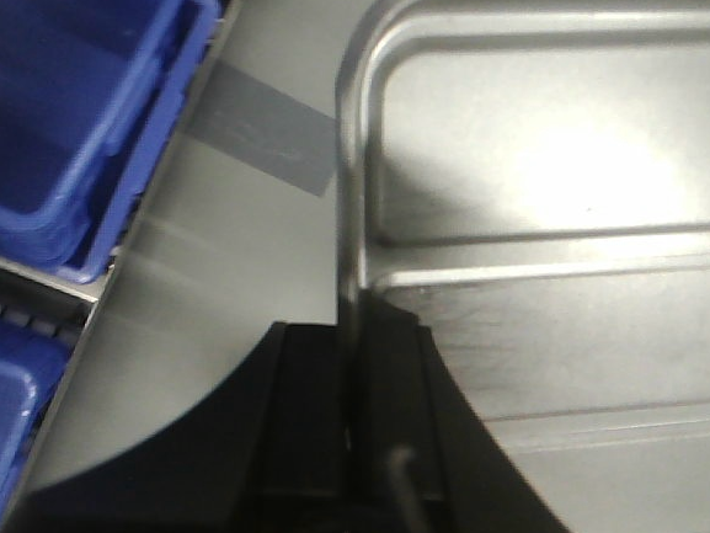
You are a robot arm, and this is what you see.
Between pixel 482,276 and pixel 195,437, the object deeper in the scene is pixel 482,276.
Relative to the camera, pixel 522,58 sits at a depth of 13 centimetres.
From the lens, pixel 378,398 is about 8 centimetres away.
